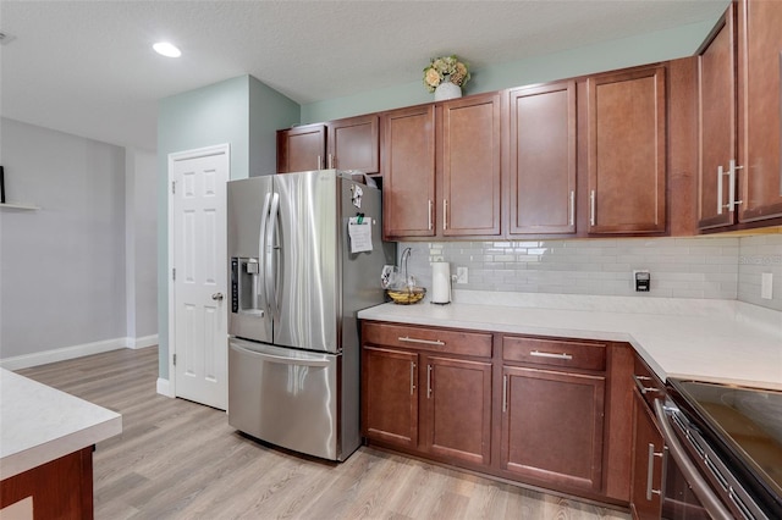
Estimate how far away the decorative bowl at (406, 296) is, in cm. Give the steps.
Edges: (386, 295), (426, 292)
Real span: about 28.4 cm
Span in pixels = sqrt((426 - 386)^2 + (295 - 292)^2) = 40 px
Focal length: about 360 px
Distance from the camera = focal length * real span / span in pixels = 360 * 28.4 / 40 = 255.6 cm
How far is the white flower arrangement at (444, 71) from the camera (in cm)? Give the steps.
Edges: (423, 73), (470, 73)
Real span: about 33.1 cm
Span in pixels = 470 - 423 = 47 px
Distance from the camera = focal length * real span / span in pixels = 360 * 33.1 / 47 = 253.5 cm
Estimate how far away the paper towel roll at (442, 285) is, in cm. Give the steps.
Edges: (441, 261), (441, 304)
Real span: about 30.6 cm
Span in pixels = 304 - 261 = 43 px
Distance from the camera = focal length * real span / span in pixels = 360 * 30.6 / 43 = 256.2 cm
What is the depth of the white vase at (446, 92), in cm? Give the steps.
Edges: (433, 93), (461, 88)
Real span: about 19.5 cm
Span in pixels = sqrt((461 - 433)^2 + (93 - 88)^2) = 28 px
Distance from the camera = focal length * real span / span in pixels = 360 * 19.5 / 28 = 250.7 cm
